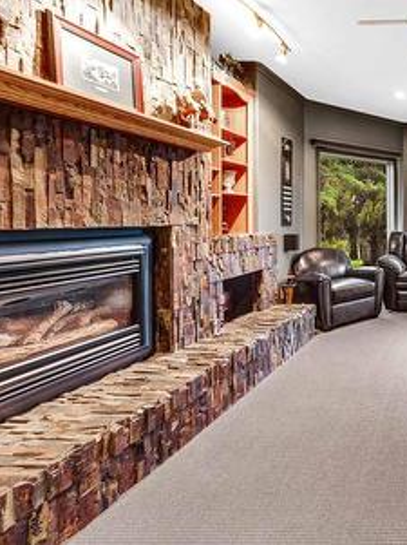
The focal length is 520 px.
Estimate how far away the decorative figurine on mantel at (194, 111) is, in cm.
318.3
